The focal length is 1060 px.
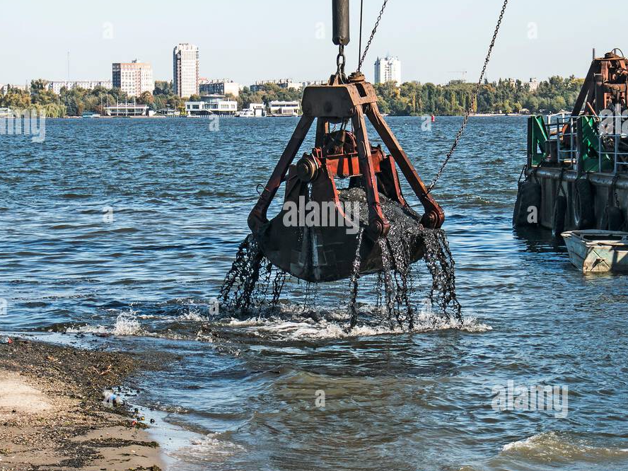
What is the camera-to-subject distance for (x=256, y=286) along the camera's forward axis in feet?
63.3

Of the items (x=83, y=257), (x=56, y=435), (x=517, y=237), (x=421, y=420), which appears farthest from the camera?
(x=517, y=237)

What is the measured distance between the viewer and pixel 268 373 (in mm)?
13702

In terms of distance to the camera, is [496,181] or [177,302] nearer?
[177,302]

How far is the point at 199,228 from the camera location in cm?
3247

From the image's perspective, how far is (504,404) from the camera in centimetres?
1224

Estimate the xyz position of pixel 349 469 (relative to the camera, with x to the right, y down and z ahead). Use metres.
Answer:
(0.32, 2.17, 9.73)

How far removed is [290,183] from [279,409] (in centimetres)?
386

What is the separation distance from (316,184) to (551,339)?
15.1 ft

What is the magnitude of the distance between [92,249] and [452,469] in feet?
61.9

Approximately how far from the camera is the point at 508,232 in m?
32.5

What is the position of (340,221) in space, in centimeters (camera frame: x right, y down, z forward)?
(36, -19, 1417)

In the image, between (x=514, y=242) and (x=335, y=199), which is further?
(x=514, y=242)

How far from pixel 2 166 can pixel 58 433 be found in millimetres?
63735

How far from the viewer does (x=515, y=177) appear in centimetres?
5569

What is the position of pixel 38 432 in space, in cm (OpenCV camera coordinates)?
(-257, 184, 986)

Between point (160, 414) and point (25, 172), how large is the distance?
54201 millimetres

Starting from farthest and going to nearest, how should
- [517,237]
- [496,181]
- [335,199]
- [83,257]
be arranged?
[496,181] > [517,237] > [83,257] > [335,199]

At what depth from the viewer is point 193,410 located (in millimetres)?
11846

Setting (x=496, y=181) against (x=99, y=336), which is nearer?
(x=99, y=336)

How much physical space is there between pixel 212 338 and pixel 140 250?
37.8ft

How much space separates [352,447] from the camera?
1047cm

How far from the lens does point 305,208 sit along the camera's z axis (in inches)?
571
